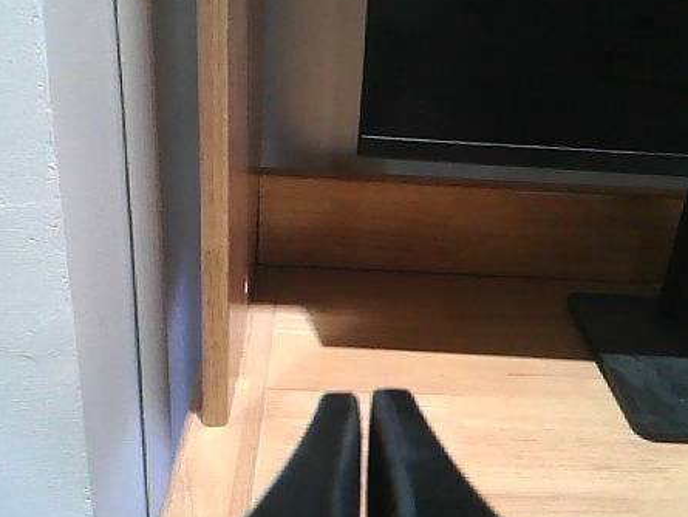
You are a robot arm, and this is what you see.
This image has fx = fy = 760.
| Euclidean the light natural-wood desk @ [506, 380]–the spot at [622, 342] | 104 millimetres |
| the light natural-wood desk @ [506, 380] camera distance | 514 millimetres |
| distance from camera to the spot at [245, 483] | 405 millimetres |
